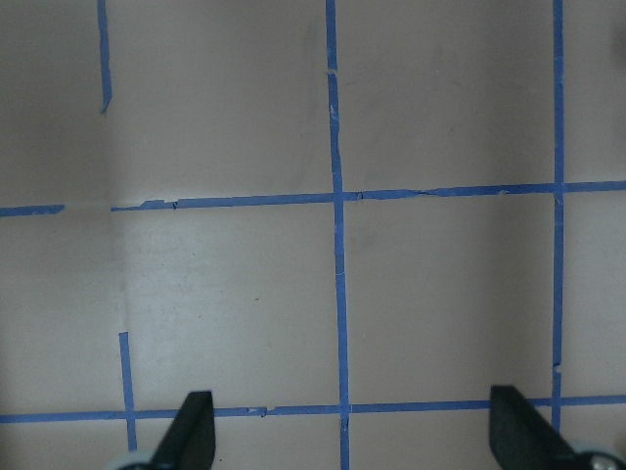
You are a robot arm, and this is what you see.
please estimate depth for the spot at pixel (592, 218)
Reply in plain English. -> Close to 19.1 inches.
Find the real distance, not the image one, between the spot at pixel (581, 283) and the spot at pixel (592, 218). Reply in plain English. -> 2.8 inches
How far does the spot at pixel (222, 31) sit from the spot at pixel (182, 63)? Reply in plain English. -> They're about 2.1 inches apart.
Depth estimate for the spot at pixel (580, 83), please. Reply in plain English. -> 18.6 inches from the camera.
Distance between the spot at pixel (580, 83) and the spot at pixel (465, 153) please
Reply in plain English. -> Roughly 5.5 inches.
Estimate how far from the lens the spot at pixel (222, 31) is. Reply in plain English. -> Roughly 18.7 inches from the viewpoint.
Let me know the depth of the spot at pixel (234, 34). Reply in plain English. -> The spot at pixel (234, 34) sits about 18.7 inches away.
